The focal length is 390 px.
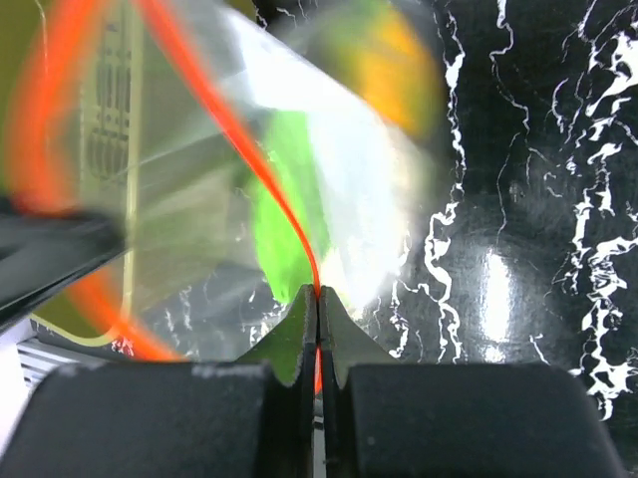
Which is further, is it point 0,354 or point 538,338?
point 0,354

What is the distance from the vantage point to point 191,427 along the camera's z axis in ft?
0.099

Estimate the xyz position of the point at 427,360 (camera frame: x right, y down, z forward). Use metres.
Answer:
(0.108, 0.122, 0.405)

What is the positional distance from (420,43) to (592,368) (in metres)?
0.326

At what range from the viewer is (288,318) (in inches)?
4.24

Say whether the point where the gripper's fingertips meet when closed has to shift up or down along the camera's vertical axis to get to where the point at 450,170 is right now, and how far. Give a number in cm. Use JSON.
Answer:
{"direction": "up", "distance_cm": 8.5}

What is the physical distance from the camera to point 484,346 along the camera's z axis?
0.377 m

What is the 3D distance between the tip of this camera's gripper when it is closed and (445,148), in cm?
25.3

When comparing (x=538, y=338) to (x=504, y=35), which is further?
(x=538, y=338)

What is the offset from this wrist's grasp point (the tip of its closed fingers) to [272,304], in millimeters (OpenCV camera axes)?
(-58, 53, 317)

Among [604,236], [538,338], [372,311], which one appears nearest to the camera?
[604,236]

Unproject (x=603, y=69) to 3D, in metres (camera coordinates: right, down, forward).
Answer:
(0.213, -0.132, 0.292)

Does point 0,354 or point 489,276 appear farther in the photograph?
point 0,354

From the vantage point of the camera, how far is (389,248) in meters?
0.393

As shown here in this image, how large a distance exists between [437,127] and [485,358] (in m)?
0.225

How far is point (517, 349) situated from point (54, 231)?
0.375 metres

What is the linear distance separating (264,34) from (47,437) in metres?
0.430

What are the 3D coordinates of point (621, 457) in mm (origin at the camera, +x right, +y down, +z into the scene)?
(269, 194, 349)

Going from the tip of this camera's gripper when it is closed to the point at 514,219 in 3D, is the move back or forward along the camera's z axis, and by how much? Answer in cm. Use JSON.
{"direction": "forward", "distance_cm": 19.2}

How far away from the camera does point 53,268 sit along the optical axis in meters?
0.140

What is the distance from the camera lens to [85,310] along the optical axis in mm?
392

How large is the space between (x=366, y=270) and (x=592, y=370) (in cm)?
22.2

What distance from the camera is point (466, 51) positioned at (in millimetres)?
327

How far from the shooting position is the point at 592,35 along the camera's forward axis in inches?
11.45

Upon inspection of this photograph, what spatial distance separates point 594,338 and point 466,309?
10.8 centimetres

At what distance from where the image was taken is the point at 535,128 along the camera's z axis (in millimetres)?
319

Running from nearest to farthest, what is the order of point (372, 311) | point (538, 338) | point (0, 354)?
point (538, 338) → point (372, 311) → point (0, 354)
